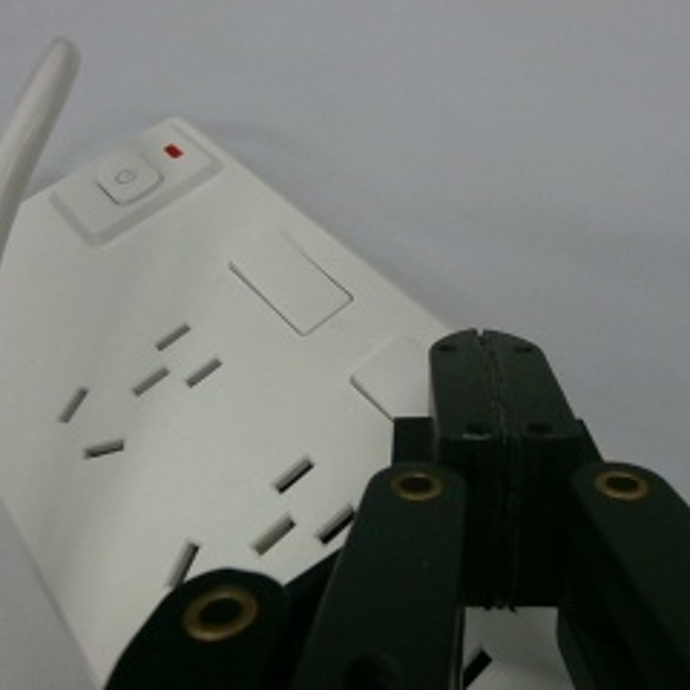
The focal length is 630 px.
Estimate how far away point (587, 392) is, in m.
0.144
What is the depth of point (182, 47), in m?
0.244
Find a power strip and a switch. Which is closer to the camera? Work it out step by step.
Power strip: pixel (208, 372), depth ≈ 12.8 cm
Switch: pixel (127, 179), depth ≈ 16.0 cm
Comparison: 12.8 < 16.0
Closer: power strip
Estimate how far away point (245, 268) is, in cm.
14.1
